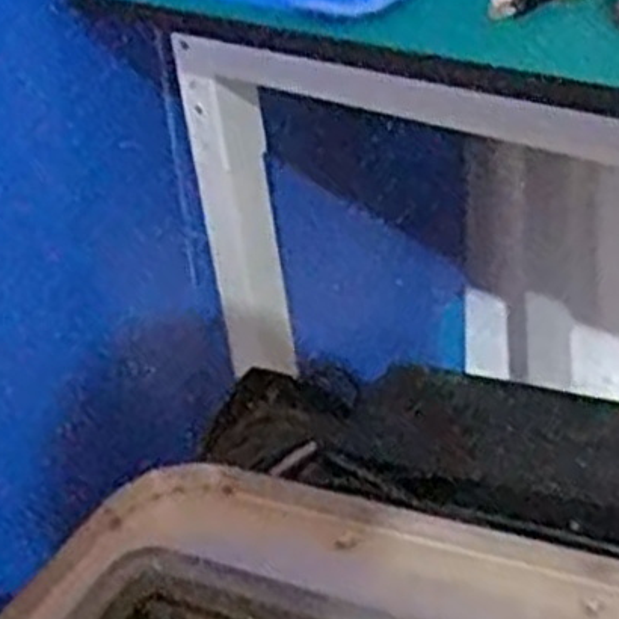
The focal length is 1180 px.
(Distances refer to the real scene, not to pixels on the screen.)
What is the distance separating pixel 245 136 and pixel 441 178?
0.49 metres

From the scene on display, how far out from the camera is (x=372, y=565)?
50.8 centimetres

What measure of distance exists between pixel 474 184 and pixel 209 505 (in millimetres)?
855

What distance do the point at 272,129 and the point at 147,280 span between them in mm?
334

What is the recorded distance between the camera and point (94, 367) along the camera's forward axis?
93.2cm

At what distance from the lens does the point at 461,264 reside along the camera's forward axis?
138.8 centimetres

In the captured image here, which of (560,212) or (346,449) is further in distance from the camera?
(560,212)

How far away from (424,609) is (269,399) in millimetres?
196

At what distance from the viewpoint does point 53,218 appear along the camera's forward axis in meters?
0.87

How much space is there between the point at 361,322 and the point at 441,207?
16.7 cm

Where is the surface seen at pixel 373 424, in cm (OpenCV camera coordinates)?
(3.2, 5.8, 59.3)

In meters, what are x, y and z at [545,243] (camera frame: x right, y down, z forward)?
(0.279, -0.077, 1.373)

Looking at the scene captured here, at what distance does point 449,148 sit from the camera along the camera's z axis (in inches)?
51.63

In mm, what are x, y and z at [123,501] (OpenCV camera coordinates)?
(-84, 87, 543)

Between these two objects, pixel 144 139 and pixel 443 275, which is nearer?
pixel 144 139

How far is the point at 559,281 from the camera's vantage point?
4.571 feet

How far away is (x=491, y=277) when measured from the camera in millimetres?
1398

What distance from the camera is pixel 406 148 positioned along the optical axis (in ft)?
4.24

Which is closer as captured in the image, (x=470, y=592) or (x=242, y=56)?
(x=470, y=592)

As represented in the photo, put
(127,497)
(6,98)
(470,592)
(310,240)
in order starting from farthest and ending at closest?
1. (310,240)
2. (6,98)
3. (127,497)
4. (470,592)

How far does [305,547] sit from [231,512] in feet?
0.14

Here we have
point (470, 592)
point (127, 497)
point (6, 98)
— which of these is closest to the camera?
point (470, 592)

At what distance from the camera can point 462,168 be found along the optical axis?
1324mm
